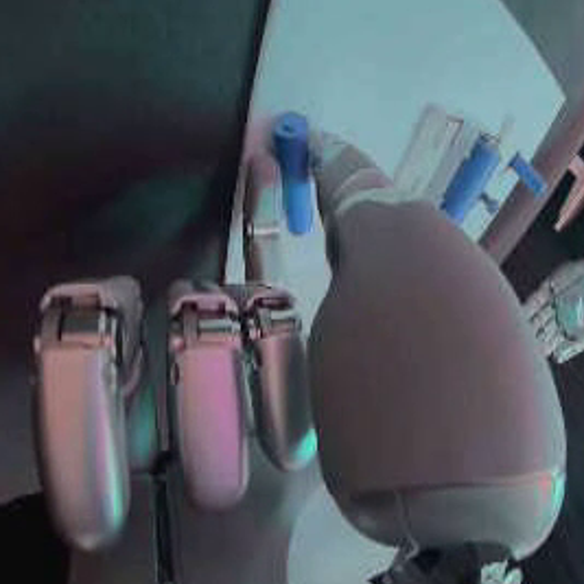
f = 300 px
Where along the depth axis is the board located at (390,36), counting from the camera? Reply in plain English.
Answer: About 0.10 m.
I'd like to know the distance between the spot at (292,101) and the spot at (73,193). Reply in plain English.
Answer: Around 0.09 m, point to point.
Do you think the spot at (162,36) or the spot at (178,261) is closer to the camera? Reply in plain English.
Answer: The nearer one is the spot at (162,36).
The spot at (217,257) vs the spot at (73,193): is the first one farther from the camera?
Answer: yes
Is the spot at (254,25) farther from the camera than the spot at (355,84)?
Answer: no
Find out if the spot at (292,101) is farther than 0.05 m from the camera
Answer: yes
